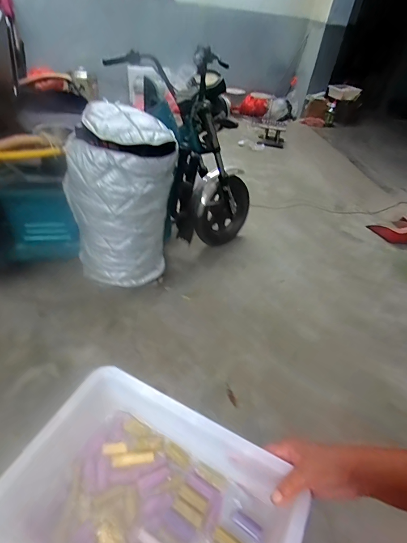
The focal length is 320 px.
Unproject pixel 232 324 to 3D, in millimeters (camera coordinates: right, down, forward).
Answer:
(157, 284, 1741)

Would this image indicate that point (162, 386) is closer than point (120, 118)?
No

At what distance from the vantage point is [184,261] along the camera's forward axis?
82.46 inches

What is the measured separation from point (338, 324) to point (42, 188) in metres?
1.550

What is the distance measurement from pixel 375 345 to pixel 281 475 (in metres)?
1.460

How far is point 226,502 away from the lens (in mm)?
424

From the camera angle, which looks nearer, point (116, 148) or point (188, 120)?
point (116, 148)

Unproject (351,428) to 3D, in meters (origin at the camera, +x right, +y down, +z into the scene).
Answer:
(0.579, 0.612, 1.268)

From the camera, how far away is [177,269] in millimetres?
2114

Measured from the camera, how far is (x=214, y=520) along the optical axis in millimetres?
408

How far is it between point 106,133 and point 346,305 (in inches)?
63.83

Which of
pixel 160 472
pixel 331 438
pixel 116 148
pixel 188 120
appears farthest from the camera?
pixel 188 120

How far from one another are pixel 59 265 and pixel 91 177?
2.405 feet

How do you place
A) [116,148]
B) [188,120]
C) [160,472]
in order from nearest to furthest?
[160,472] → [116,148] → [188,120]

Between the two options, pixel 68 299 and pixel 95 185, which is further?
pixel 68 299

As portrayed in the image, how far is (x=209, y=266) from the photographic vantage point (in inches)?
83.42

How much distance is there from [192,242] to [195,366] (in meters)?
0.912

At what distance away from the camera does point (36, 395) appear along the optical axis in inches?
49.15

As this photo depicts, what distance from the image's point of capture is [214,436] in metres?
0.407

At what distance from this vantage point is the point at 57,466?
43.1cm

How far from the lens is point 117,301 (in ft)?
5.702

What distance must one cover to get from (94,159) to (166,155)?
9.32 inches

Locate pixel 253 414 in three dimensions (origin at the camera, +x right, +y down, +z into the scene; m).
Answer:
(0.210, 0.595, 1.353)
